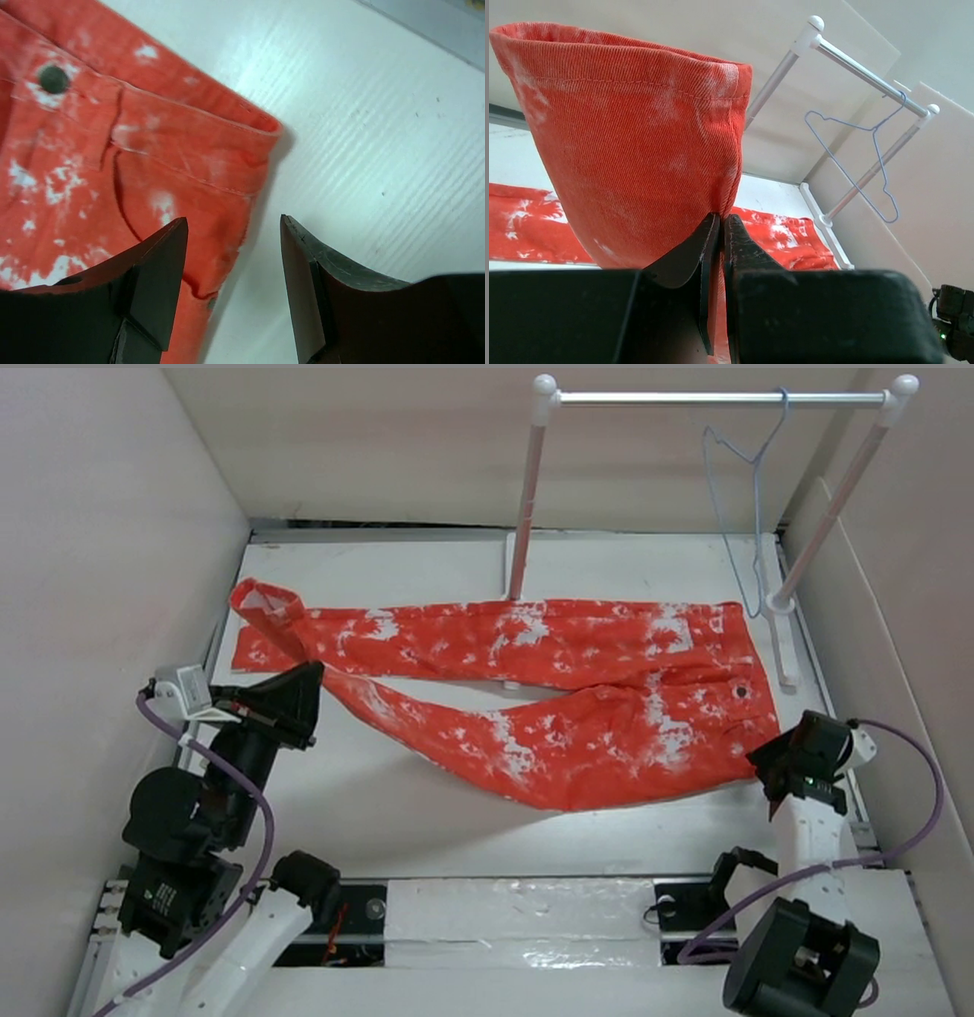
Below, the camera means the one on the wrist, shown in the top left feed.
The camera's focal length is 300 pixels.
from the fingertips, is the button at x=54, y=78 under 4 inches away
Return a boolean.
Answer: false
